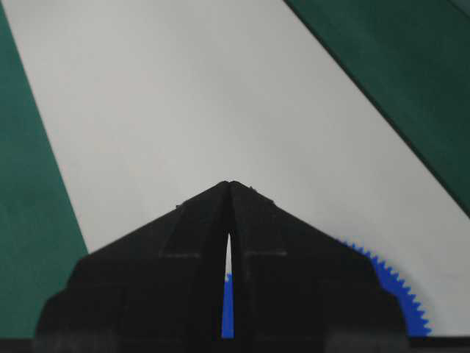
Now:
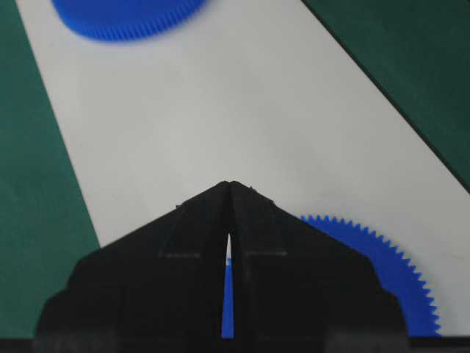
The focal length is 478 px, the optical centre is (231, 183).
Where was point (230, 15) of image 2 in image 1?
[224, 26]
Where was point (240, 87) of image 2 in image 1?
[234, 102]
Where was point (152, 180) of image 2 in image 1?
[145, 198]
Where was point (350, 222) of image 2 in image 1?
[345, 242]
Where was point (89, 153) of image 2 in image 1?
[82, 169]
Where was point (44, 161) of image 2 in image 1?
[36, 177]
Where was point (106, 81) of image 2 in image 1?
[99, 95]
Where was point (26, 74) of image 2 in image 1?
[18, 87]
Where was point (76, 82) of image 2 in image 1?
[68, 96]
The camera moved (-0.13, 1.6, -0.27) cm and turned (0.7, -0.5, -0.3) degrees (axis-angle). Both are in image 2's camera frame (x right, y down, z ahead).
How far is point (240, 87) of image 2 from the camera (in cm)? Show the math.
In image 1: (234, 102)
Lens distortion: small
Corrected for the turn = (234, 102) rotated by (-0.7, 0.5, 0.3) degrees = (239, 108)
Disparity in y = 108 − 87 = 21 px
Pixels from centre = 108 − 183 = -75 px
Depth = (focal length × move down − pixels from centre × move ahead) ÷ disparity = (478 × 1.6 − (-75) × (-0.27)) ÷ 21 = (764.8 − 20.25) ÷ 21 = 744.55 ÷ 21 = 35.5 cm
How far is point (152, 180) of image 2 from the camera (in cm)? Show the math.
In image 1: (145, 198)
Lens distortion: small
Corrected for the turn = (145, 198) rotated by (-0.7, 0.5, 0.3) degrees = (149, 203)
Disparity in y = 203 − 180 = 23 px
Pixels from centre = 203 − 183 = 20 px
Depth = (focal length × move down − pixels from centre × move ahead) ÷ disparity = (478 × 1.6 − 20 × (-0.27)) ÷ 23 = (764.8 − (-5.4)) ÷ 23 = 770.2 ÷ 23 = 33.5 cm
